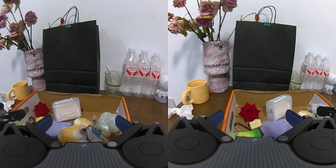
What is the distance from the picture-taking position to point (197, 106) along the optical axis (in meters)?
0.33

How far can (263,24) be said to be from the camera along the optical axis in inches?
13.44

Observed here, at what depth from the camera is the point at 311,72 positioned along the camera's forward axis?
0.45 meters

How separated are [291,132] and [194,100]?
383 mm

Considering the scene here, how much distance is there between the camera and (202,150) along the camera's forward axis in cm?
4.2

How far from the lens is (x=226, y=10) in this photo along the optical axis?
0.868 ft

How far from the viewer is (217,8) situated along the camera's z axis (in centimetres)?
24.5

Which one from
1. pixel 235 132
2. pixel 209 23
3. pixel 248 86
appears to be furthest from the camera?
pixel 248 86

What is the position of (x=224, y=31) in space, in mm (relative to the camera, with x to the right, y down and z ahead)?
(-145, -271, 438)

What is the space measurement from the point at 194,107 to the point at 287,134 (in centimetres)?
37.1

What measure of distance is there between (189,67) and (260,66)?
1.470ft

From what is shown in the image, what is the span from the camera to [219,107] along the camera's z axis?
0.35 metres

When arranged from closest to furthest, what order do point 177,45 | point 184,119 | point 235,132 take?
point 184,119, point 235,132, point 177,45

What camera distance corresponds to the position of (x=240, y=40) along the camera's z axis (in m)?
0.36

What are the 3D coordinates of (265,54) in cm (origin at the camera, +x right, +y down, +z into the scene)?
(5.5, -11.9, 37.7)

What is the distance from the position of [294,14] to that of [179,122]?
1.968 ft

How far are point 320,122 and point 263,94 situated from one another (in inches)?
10.49

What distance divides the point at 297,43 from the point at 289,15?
161 mm

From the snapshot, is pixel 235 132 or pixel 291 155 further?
pixel 235 132

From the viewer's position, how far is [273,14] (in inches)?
15.65

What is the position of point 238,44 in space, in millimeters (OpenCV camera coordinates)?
(-54, -160, 363)

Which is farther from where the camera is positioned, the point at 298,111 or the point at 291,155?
the point at 298,111

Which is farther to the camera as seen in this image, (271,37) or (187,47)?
(187,47)
